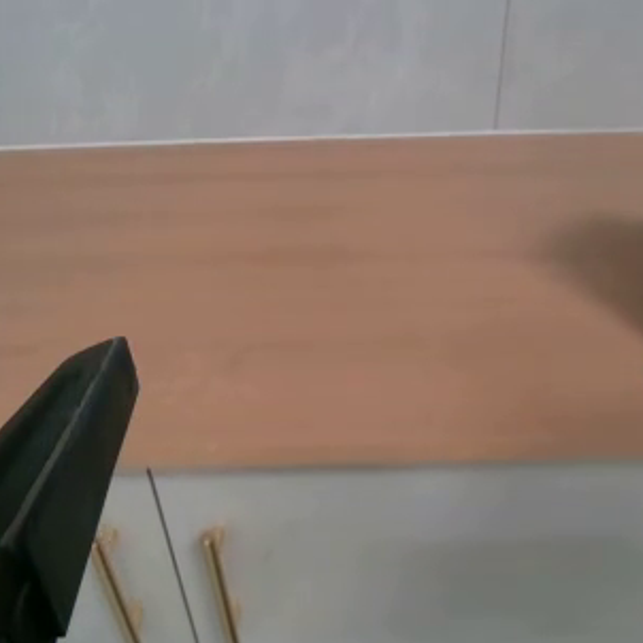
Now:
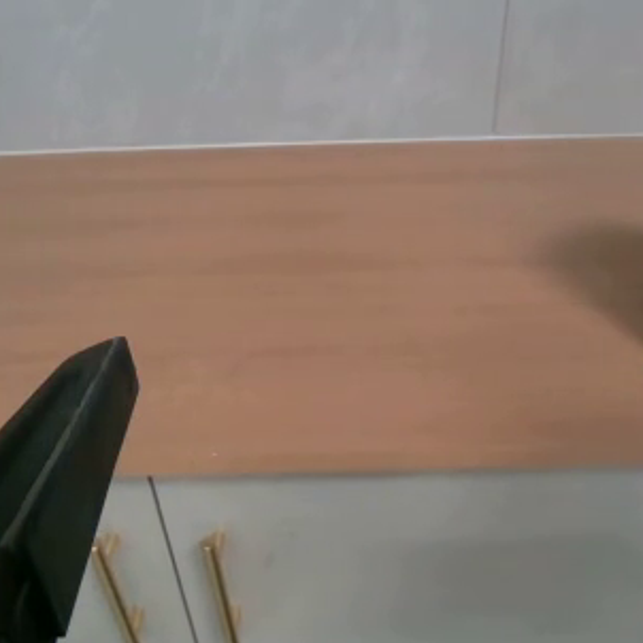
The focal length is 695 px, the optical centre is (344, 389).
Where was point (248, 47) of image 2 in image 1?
[248, 42]
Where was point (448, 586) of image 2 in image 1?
[449, 582]
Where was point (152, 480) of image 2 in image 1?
[151, 473]
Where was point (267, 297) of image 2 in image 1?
[267, 291]
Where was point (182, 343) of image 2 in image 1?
[181, 338]
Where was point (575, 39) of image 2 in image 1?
[577, 33]
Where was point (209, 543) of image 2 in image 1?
[209, 538]
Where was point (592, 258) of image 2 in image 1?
[594, 253]
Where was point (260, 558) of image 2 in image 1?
[260, 554]
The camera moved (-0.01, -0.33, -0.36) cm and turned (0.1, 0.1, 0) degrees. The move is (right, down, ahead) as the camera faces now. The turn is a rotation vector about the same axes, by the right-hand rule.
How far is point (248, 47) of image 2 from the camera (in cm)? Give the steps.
In image 1: (248, 42)
Lens distortion: small
Corrected for the turn = (248, 42) rotated by (-0.1, -0.1, 0) degrees = (247, 43)
Disparity in y = 43 − 47 = -4 px, too small to triangulate
Depth by eye ≈ 85.0 cm
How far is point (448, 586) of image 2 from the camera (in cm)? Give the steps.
In image 1: (449, 582)
Lens distortion: small
Corrected for the turn = (449, 582) rotated by (-0.1, -0.1, 0) degrees = (448, 583)
Disparity in y = 583 − 586 = -3 px, too small to triangulate
Depth by eye ≈ 55.4 cm
